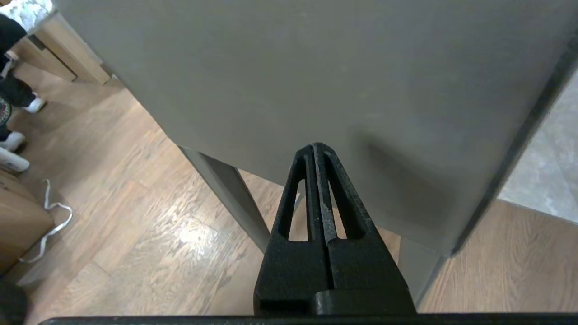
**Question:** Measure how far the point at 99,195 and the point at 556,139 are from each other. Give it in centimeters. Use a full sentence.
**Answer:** Taking depth into account, the point at 99,195 and the point at 556,139 are 164.0 cm apart.

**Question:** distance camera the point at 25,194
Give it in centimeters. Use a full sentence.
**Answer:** The camera sees the point at 25,194 at a depth of 132.6 cm.

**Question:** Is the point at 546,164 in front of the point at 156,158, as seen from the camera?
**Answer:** Yes.

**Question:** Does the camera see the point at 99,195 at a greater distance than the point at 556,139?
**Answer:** Yes.

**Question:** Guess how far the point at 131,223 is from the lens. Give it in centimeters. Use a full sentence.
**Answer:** Relative to the camera, the point at 131,223 sits at a depth of 109.7 cm.

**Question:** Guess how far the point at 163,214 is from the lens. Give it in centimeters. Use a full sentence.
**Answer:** The point at 163,214 sits 107.0 cm from the camera.

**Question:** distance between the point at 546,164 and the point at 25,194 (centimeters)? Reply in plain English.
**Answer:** Straight-line distance, the point at 546,164 to the point at 25,194: 199.2 cm.

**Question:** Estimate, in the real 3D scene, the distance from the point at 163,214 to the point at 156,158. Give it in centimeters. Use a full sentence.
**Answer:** Going straight from the point at 163,214 to the point at 156,158 covers 28.9 cm.

